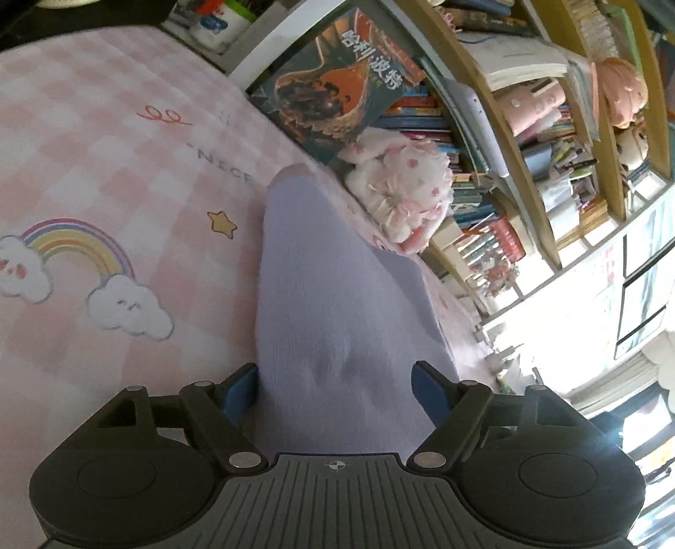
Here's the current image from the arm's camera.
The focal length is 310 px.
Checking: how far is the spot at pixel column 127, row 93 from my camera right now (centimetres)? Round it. roughly 19 centimetres
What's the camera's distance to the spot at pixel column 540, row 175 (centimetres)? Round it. roughly 58 centimetres
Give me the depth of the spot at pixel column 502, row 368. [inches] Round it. roughly 27 inches
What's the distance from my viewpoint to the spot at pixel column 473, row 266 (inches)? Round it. roughly 32 inches
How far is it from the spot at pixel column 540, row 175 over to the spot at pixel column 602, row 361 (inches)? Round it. roughly 114 inches
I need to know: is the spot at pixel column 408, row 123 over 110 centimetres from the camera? no
